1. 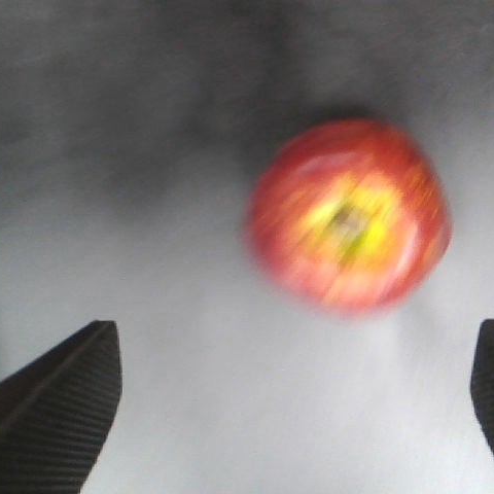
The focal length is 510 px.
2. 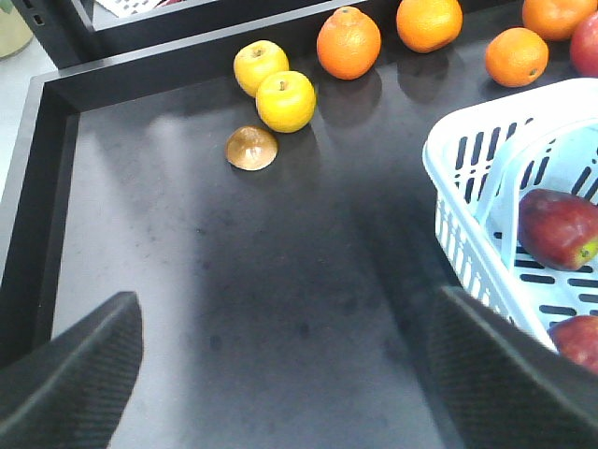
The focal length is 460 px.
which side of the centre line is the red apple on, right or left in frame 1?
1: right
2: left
1
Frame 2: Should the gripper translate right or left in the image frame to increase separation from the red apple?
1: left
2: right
1
